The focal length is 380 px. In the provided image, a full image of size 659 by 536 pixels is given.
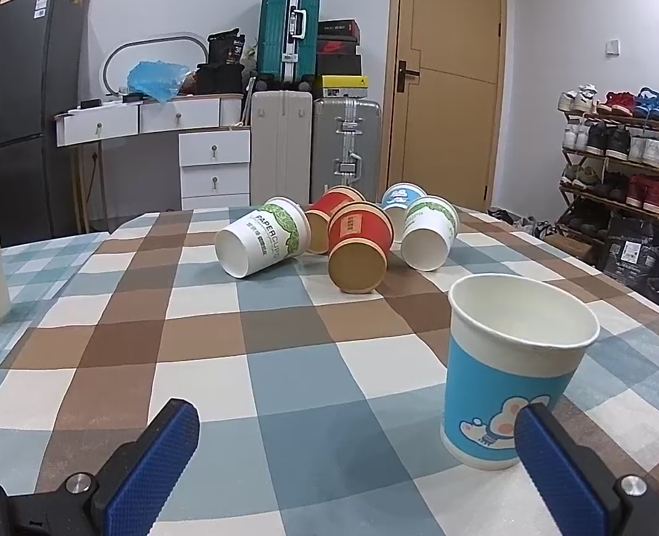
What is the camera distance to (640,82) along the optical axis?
175.7 cm

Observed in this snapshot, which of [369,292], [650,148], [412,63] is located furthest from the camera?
[412,63]

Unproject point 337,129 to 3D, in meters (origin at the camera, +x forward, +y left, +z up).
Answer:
(2.106, -0.035, 0.804)

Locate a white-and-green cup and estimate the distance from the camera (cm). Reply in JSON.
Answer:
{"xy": [261, 244], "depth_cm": 42.1}

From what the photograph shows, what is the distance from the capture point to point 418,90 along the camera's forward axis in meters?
2.982

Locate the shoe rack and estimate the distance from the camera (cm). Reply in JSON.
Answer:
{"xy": [621, 153], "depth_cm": 175.2}

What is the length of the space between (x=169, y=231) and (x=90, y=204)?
2.263m

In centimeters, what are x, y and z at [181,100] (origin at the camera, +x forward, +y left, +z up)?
(182.1, 81.4, 92.4)

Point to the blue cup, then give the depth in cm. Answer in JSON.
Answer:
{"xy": [513, 381], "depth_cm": 15.1}

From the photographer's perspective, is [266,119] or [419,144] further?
[419,144]

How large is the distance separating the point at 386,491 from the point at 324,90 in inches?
93.15

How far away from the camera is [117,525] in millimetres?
57

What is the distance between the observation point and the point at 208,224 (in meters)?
0.651

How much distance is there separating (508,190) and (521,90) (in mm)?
1032

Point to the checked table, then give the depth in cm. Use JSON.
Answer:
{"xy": [304, 338], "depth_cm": 31.2}

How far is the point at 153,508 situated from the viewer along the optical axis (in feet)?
0.238

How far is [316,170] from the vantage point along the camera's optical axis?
2152 millimetres

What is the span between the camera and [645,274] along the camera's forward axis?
4.771 feet

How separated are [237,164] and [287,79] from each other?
581 mm

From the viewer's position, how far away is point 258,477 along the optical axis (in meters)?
0.176

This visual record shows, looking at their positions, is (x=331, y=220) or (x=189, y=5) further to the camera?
(x=189, y=5)

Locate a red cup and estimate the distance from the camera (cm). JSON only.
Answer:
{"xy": [358, 255], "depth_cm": 38.4}
